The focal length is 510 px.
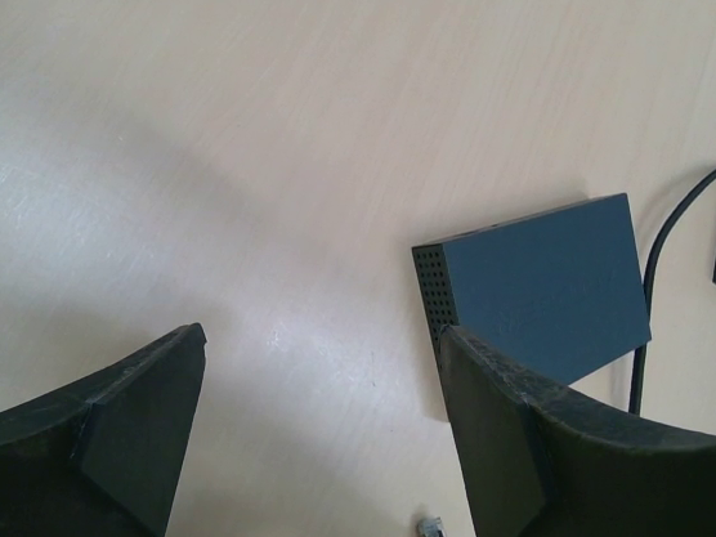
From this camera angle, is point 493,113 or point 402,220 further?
point 493,113

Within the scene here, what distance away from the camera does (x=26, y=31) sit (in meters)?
0.187

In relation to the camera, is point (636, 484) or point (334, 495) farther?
point (334, 495)

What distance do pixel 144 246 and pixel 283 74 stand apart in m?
0.105

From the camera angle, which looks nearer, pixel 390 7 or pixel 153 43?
pixel 153 43

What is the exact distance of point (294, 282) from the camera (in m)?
0.236

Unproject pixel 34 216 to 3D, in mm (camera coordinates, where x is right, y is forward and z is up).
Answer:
(-122, 185, 19)

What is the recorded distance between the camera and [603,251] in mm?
314

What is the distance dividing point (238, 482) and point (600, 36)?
37.5cm

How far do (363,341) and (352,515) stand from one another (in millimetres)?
86

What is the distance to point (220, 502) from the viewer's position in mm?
213

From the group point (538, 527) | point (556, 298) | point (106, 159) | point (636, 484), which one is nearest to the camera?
point (636, 484)

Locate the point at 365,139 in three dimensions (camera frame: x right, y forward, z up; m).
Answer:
(0.003, 0.261, 0.066)

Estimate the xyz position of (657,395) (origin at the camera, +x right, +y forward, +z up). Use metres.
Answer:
(0.224, 0.379, -0.096)

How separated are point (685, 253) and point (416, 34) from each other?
28.7 cm

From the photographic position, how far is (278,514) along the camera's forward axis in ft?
0.742

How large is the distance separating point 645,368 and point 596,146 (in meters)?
0.166

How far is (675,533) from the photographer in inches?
2.05

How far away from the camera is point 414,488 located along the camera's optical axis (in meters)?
0.264

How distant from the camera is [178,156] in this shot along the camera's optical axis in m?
0.213

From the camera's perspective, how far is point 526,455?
83 millimetres

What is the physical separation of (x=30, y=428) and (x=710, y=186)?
0.507 metres

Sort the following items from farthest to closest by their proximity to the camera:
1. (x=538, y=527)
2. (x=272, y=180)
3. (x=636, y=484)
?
(x=272, y=180) → (x=538, y=527) → (x=636, y=484)
